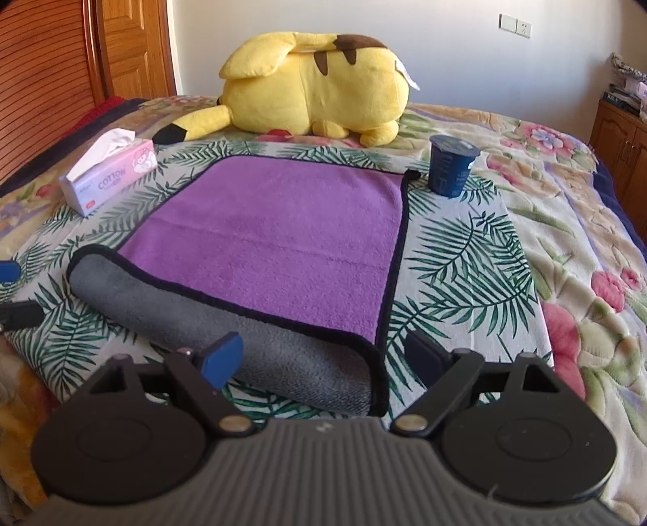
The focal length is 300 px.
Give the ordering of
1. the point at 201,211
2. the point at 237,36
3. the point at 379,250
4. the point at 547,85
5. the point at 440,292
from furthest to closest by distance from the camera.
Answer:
the point at 237,36 → the point at 547,85 → the point at 201,211 → the point at 379,250 → the point at 440,292

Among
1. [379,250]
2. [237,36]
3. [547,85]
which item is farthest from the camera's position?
[237,36]

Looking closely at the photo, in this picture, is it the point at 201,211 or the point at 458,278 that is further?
the point at 201,211

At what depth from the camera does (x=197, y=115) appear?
48.9 cm

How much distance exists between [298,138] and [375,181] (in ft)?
0.759

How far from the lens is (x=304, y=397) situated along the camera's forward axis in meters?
0.159

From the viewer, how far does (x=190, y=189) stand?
1.132 feet

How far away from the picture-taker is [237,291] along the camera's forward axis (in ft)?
0.749

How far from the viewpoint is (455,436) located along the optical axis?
0.049m

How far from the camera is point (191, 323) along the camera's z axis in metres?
0.189

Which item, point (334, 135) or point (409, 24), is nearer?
point (334, 135)

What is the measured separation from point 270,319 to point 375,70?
461mm

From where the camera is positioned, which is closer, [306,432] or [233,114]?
[306,432]

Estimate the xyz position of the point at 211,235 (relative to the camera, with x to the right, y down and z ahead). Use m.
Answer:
(-0.111, -0.029, 0.278)

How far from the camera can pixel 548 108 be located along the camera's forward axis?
3.412 feet

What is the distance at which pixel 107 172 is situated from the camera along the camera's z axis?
327 millimetres

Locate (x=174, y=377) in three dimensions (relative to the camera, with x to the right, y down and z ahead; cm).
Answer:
(-4.2, 3.2, 7.3)

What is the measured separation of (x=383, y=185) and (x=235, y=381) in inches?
10.89

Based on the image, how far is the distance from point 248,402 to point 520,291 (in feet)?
0.809

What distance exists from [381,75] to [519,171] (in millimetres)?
314

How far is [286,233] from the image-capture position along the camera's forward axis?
0.923 ft

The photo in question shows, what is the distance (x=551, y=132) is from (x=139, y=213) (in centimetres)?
95.9

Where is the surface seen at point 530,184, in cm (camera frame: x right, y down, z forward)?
(37.4, -14.6, 43.8)
